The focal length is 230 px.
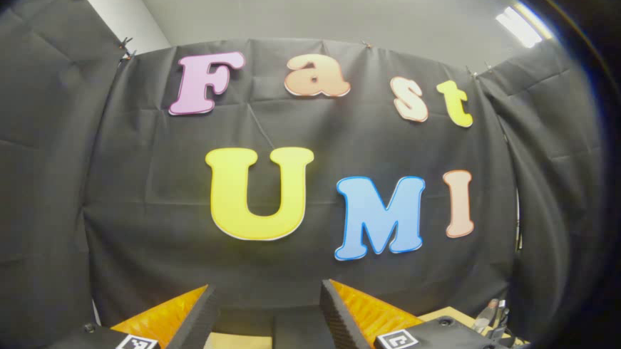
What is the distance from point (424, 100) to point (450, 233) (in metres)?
0.666

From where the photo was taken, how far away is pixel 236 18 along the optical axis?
169.8 cm

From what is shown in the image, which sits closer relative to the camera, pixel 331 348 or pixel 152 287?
pixel 331 348

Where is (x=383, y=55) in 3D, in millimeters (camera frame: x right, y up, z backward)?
(395, 656, -943)

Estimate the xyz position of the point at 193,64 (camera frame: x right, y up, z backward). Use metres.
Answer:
(-0.475, 0.559, -0.789)

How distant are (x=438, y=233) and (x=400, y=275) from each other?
24.8 centimetres

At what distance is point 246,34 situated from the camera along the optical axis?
6.301 ft

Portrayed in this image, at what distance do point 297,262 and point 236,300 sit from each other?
26.3cm

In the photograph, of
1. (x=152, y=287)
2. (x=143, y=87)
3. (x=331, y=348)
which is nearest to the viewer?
(x=331, y=348)

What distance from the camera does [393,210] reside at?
0.791 metres

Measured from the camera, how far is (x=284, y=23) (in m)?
1.811

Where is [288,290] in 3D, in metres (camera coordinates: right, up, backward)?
(-0.056, -0.441, -0.676)

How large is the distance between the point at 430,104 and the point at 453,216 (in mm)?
565

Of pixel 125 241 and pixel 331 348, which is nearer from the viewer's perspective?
pixel 331 348

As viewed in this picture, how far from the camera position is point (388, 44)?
200.2 centimetres

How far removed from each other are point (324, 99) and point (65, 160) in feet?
3.297

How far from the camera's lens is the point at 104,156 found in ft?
2.026

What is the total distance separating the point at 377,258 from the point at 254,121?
0.715 meters

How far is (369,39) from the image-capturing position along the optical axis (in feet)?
6.464

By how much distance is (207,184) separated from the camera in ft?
2.286

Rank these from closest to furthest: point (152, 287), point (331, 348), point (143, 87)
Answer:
point (331, 348) < point (152, 287) < point (143, 87)

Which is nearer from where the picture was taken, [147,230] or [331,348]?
[331,348]

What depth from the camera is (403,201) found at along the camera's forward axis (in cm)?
80.4
